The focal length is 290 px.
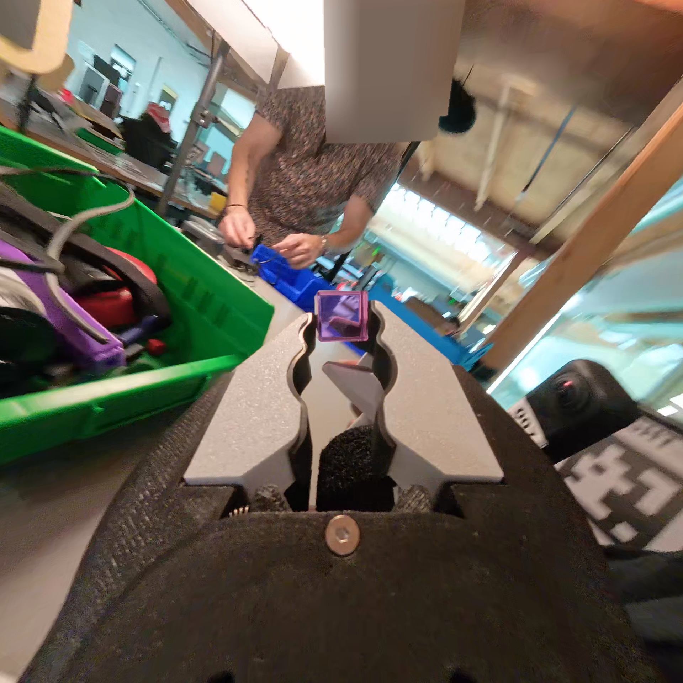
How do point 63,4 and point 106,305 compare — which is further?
point 63,4

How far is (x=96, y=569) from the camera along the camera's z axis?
50 millimetres

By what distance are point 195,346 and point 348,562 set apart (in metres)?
0.283

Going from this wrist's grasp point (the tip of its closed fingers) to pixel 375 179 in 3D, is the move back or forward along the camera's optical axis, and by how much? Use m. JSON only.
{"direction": "forward", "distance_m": 0.778}

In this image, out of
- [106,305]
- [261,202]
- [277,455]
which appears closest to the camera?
[277,455]

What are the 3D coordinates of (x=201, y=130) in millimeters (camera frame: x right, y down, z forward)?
(-317, -479, 650)

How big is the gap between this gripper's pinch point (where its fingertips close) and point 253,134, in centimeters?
96.6

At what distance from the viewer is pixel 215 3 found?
52.2 centimetres

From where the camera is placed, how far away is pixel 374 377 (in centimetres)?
15.3

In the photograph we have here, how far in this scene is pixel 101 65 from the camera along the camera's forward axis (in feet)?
10.479

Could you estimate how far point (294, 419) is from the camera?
77mm

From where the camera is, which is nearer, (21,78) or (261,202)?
(261,202)

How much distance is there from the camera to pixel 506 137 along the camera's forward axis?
12.146 feet

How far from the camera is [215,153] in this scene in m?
4.559

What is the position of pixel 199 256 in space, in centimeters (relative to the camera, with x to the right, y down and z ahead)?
(-14.2, -8.5, 28.6)

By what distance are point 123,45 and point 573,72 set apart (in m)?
6.743

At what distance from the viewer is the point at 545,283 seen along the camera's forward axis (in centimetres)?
147.5

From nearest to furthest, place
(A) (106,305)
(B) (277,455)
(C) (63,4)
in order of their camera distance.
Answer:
(B) (277,455), (A) (106,305), (C) (63,4)

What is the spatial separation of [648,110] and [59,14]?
7.664ft

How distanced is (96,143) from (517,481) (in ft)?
8.031

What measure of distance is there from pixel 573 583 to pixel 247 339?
26.3 cm

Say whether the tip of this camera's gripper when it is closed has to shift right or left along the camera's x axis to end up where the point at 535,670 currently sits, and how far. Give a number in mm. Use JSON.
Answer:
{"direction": "right", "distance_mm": 25}

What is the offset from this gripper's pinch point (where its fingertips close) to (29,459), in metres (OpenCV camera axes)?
(-0.167, 0.079, 0.000)

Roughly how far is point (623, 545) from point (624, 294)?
14.943ft

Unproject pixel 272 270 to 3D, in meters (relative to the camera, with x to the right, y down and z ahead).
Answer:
(-0.229, -0.236, 0.948)

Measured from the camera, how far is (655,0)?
1.395 meters

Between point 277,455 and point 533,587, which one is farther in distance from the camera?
point 277,455
